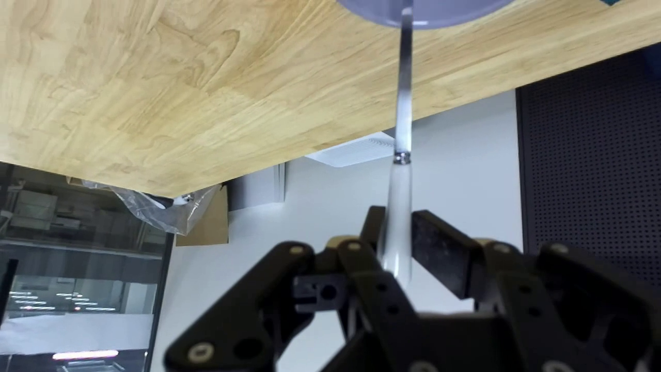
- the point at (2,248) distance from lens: 4141 mm
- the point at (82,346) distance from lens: 2200 mm
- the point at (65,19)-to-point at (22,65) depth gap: 93 mm
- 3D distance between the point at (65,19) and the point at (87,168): 627 mm
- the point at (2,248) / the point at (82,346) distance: 2906 mm
